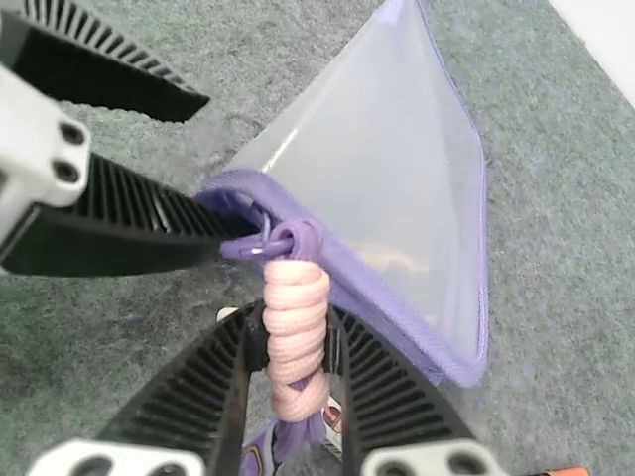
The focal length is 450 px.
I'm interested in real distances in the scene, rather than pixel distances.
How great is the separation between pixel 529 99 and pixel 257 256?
0.322m

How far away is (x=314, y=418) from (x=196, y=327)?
11.8 centimetres

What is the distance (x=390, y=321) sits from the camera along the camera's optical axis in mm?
156

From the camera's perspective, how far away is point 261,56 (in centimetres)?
29.9

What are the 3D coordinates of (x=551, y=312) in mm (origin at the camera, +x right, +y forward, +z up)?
(146, 294, -49)

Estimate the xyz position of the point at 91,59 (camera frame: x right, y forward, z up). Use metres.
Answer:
(-0.064, 0.122, 0.049)

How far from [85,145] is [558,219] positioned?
0.316 metres

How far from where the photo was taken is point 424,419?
3.36 inches

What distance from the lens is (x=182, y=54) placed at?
0.282m

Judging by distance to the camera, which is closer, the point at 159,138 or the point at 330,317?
the point at 330,317

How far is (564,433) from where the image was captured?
0.873 ft

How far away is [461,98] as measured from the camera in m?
0.340

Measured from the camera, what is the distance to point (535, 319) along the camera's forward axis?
0.289m

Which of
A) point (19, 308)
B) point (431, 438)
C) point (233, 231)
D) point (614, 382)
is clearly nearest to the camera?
point (431, 438)

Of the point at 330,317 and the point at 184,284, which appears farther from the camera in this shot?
the point at 184,284

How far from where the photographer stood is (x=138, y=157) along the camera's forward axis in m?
0.250

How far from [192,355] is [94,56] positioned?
0.086 meters

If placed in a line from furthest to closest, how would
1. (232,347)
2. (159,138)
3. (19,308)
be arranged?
1. (159,138)
2. (19,308)
3. (232,347)

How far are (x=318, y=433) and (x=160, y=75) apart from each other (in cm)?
11.8

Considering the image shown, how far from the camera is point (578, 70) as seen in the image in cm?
39.2

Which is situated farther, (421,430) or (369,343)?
(369,343)

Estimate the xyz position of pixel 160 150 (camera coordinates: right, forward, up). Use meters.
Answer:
(-0.095, 0.255, 0.050)

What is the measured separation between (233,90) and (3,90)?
21.0cm
